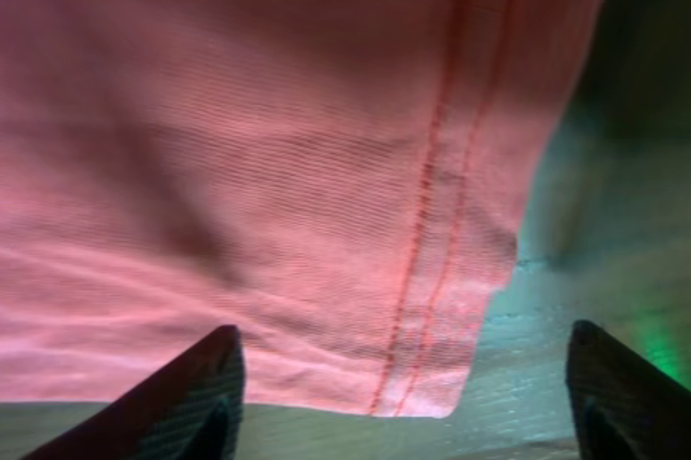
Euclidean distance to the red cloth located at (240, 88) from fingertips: 58 millimetres
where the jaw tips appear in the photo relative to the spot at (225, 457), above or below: above
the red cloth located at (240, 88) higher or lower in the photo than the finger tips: higher
